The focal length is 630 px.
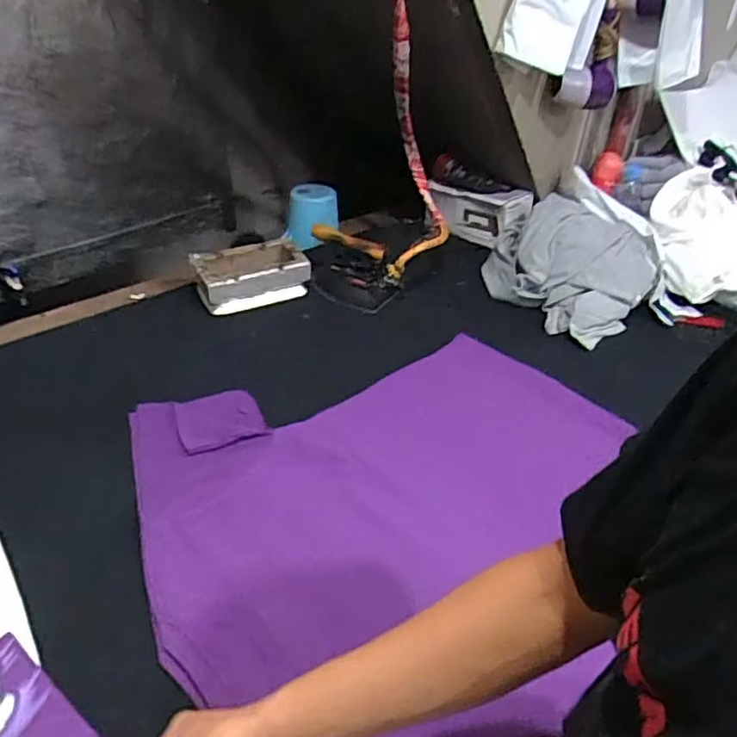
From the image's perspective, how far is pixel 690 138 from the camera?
1.421 m

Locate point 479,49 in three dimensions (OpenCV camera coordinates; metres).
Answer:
(0.209, -0.598, 1.174)

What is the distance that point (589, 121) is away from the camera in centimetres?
130.1

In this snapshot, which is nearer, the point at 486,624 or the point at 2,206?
the point at 486,624

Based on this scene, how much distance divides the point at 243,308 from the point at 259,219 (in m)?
0.648

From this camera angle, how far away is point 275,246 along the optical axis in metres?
1.276

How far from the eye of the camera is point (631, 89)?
132.2 cm

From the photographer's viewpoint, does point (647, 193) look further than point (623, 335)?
Yes

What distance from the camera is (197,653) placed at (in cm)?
68.2

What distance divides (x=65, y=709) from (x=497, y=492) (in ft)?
1.846

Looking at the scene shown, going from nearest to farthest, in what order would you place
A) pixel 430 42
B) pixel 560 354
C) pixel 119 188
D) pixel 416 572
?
pixel 416 572 → pixel 430 42 → pixel 560 354 → pixel 119 188

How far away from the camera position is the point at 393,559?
792 mm

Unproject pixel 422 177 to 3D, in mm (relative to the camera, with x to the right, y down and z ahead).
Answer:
(122, -433, 1420)

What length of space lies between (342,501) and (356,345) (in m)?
0.468

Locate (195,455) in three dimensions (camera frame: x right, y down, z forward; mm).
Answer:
(-249, 126, 901)

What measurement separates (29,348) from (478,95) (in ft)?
3.324

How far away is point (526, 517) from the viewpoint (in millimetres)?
836

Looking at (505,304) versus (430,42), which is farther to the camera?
(505,304)

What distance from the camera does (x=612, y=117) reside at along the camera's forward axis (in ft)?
4.373

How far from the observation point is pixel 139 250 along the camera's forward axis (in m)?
1.629

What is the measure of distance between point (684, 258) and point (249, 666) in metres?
1.078

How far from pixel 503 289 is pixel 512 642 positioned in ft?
3.012

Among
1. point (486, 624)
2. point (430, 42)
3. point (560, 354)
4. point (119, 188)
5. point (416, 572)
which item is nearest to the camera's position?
point (486, 624)
